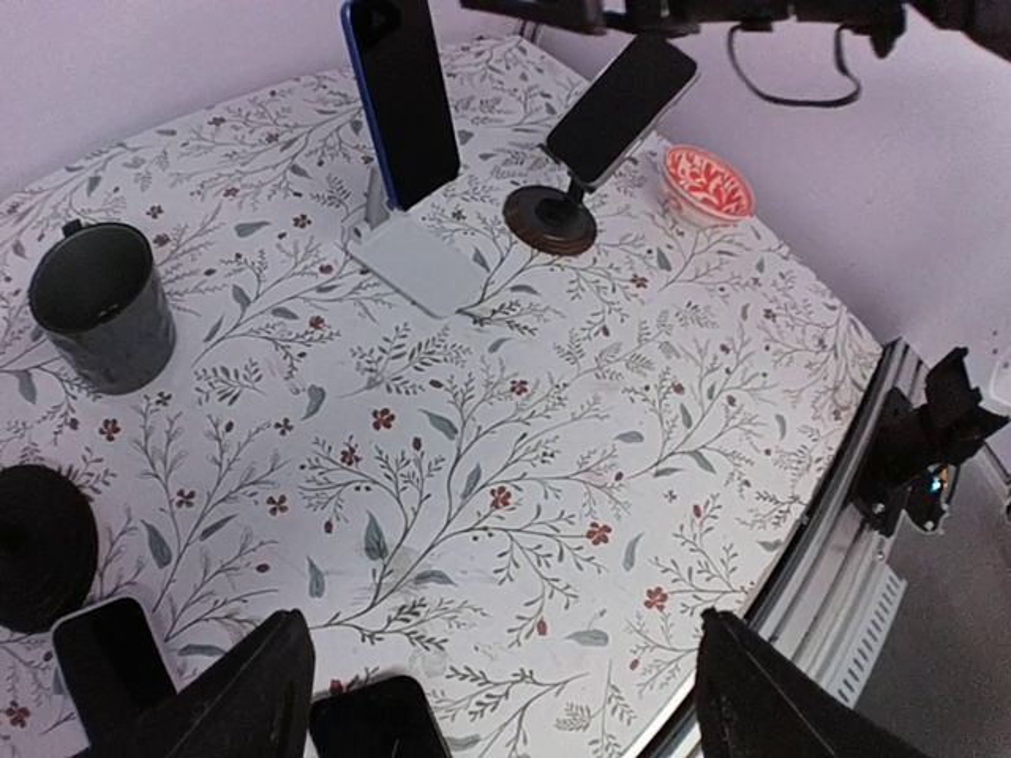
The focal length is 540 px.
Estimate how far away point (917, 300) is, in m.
0.562
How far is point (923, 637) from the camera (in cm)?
36.8
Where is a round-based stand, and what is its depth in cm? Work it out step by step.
Location: (545, 217)
Opposite edges: (506, 205), (594, 235)
Apparent span = sqrt((594 - 506)**2 + (235 - 205)**2) = 93 px
Real span ~ 9.0 cm
Depth = focal length * real span / apparent span = 540 * 9.0 / 93 = 52.3 cm
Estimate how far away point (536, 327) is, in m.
0.437
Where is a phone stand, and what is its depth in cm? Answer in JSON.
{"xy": [439, 280], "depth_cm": 43.1}
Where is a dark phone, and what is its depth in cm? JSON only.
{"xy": [384, 719], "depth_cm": 25.8}
